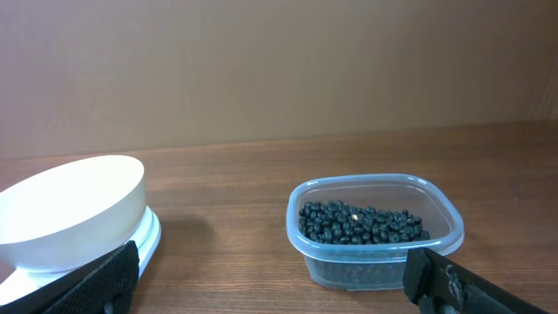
1. right or left: gripper position relative to the round plain white bowl at 72,209 in the photo?
right
2. Is the scale at 23,282 farther from the gripper's fingertips than 30 centimetres, taking the shortest straight path? Reply YES or NO.
YES
3. To bring the round plain white bowl at 72,209 over to the scale at 23,282, does the robot need to move it down or up in the image?
down
